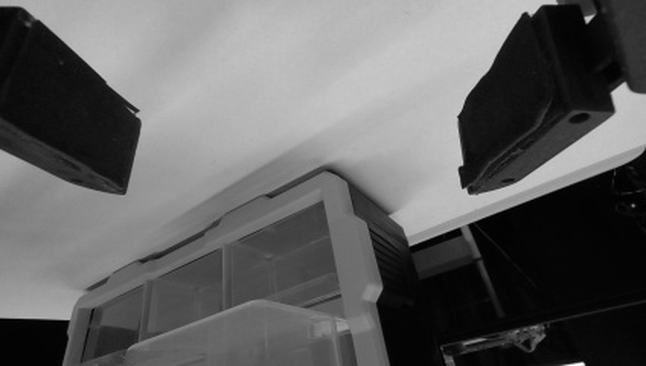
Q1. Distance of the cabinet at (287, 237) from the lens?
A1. The camera is 29.3 cm from the cabinet at (287, 237).

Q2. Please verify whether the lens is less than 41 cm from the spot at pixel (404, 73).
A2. Yep

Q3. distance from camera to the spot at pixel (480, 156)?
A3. Depth: 8.2 cm.

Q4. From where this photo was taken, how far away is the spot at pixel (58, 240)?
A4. I'd say 32.4 cm.

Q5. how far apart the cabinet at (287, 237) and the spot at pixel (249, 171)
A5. Looks like 6.7 cm.

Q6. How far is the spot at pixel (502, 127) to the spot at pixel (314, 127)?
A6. 17.9 cm

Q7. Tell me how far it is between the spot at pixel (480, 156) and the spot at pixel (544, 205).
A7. 185.3 cm or so.

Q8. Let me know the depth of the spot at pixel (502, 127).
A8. The depth is 7.3 cm.

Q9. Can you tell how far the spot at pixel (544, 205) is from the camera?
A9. The spot at pixel (544, 205) sits about 160.7 cm away.

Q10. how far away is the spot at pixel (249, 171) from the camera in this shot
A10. The spot at pixel (249, 171) sits about 27.6 cm away.

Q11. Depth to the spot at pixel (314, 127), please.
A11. Maybe 24.4 cm.

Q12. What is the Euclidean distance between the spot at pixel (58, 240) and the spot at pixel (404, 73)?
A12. approx 35.6 cm

